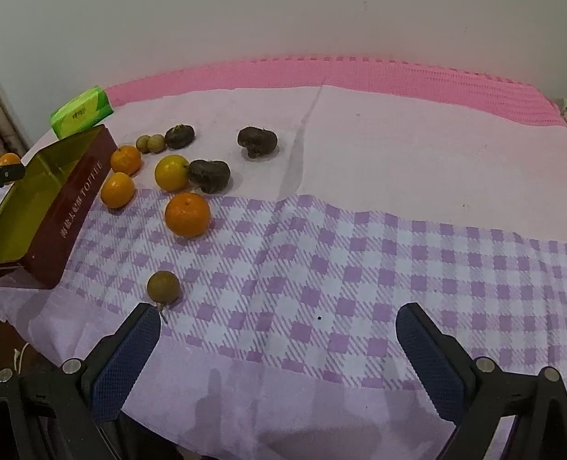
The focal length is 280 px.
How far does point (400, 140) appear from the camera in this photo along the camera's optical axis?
0.950 feet

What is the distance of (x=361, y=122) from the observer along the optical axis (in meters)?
0.319

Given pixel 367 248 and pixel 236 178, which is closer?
pixel 367 248

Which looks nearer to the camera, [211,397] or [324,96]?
[211,397]

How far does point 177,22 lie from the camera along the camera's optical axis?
459 mm

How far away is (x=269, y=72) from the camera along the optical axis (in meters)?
0.453

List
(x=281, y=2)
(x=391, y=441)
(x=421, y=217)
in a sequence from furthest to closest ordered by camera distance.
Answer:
(x=281, y=2)
(x=421, y=217)
(x=391, y=441)

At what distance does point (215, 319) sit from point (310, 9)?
0.533 m

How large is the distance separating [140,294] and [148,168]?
176 millimetres

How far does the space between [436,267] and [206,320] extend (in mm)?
173

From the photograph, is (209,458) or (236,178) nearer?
(209,458)

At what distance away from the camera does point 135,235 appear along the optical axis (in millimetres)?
243

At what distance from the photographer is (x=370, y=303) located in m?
0.181

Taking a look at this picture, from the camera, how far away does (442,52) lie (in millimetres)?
397

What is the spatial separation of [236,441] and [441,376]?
129mm

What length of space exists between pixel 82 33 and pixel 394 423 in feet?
3.110

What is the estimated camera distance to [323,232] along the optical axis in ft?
0.713

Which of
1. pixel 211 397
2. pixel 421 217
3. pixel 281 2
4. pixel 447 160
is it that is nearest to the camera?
pixel 211 397

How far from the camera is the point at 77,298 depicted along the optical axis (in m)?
0.203

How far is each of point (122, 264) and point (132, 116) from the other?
0.345 m

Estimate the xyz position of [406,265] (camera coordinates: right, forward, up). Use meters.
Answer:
(0.092, 0.195, -0.027)

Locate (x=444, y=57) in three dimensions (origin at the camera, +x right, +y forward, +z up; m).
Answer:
(0.315, 0.403, 0.332)

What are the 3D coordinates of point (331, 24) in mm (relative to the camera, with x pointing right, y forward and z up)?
(93, 423, 386)
